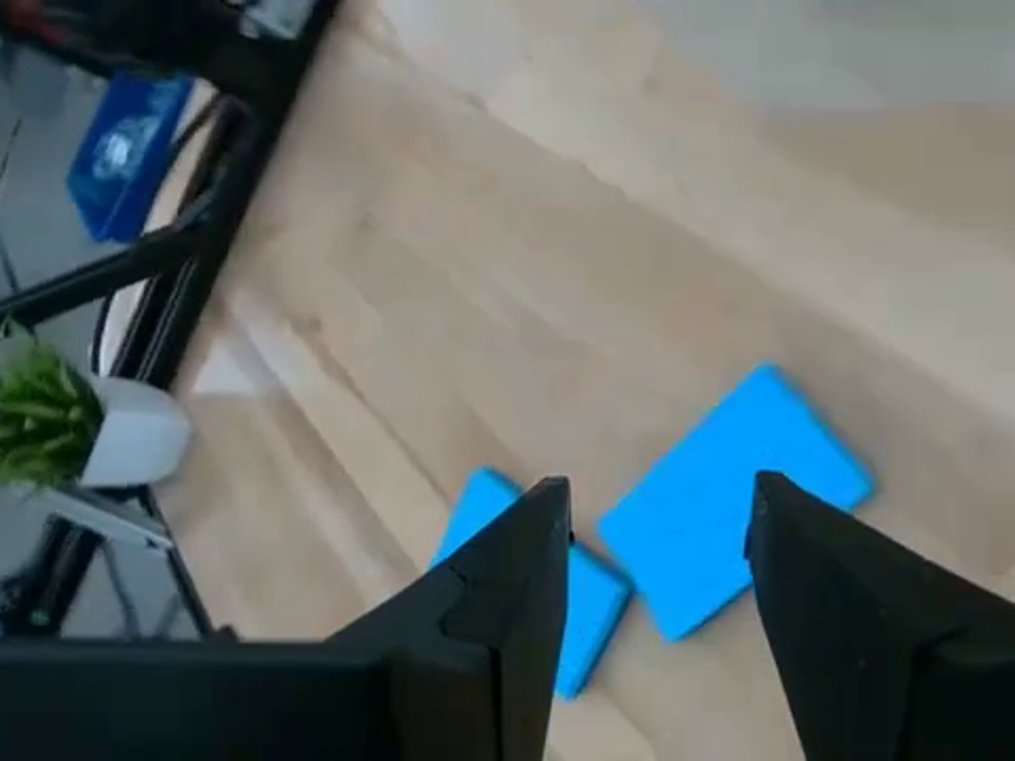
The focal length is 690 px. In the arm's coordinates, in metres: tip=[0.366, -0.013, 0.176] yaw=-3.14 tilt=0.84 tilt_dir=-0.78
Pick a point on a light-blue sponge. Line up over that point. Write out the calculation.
Light-blue sponge: at (675, 527)
Where the gripper would land: (920, 511)
Error right in the image ≈ -0.089 m
Error up in the image ≈ -0.007 m
Image right, in the arm's axes = (cos(yaw), sin(yaw)) = (cos(-3.14), sin(-3.14)) = (-1.000, -0.002)
Image up, in the arm's axes = (-sin(yaw), cos(yaw)) = (0.002, -1.000)
Move = error right * image right + error up * image up = -0.089 * (-1.000, -0.002) + (-0.007) * (0.002, -1.000) = (0.089, 0.007) m
Target = tip + move = (0.366, -0.013) + (0.089, 0.007) = (0.455, -0.006) m
Length of the move = sqrt(0.089^2 + 0.007^2) = 0.089 m
Lined up already (within 0.02 m)? 0.089 >= 0.02, so no
